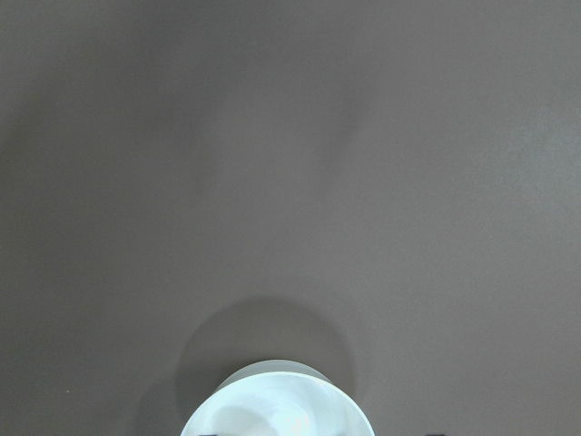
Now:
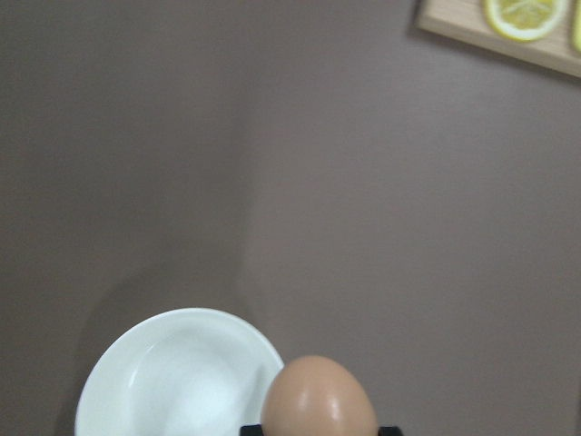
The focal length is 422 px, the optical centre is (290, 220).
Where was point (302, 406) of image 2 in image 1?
out of view
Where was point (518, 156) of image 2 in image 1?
out of view
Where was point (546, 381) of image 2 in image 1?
out of view
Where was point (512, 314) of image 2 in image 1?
out of view
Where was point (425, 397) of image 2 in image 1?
out of view
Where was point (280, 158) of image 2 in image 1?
[412, 254]
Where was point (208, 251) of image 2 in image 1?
[307, 315]
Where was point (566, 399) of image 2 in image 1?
out of view
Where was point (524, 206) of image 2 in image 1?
out of view
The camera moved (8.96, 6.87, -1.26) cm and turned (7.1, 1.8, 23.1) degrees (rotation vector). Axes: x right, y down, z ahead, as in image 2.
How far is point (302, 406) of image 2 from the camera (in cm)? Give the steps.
Match in image 1: out of view, so can't triangulate
Depth by eye ≈ 14.5 cm
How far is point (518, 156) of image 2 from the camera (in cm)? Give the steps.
Match in image 1: out of view, so can't triangulate
Depth by eye ≈ 31.5 cm
